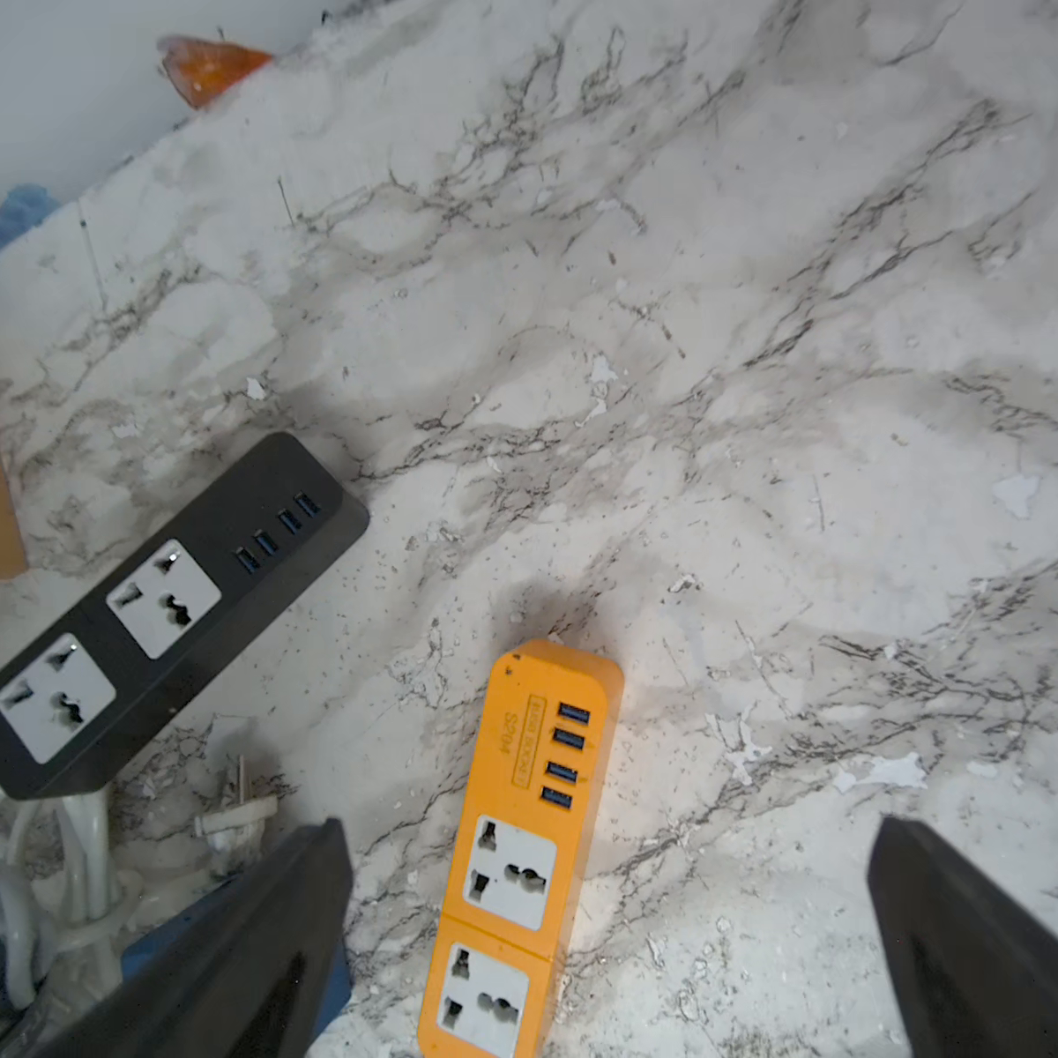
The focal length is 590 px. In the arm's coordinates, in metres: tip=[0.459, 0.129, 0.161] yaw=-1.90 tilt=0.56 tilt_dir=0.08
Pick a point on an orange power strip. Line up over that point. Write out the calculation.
Orange power strip: pixel (556, 689)
Where the gripper would land: (686, 672)
Gap right in the image: about -0.048 m
Gap up in the image: about -0.003 m
Image right, in the arm's axes = (cos(yaw), sin(yaw)) = (cos(-1.90), sin(-1.90)) = (-0.323, -0.946)
Image up, in the arm's axes = (-sin(yaw), cos(yaw)) = (0.946, -0.323)
Move = gap right * image right + gap up * image up = -0.048 * (-0.323, -0.946) + (-0.003) * (0.946, -0.323) = (0.013, 0.046) m
Target = tip + move = (0.459, 0.129) + (0.013, 0.046) = (0.472, 0.175) m
Distance to move = sqrt(0.013^2 + 0.046^2) = 0.048 m
Already lined up (within 0.02 m)? 0.048 >= 0.02, so no
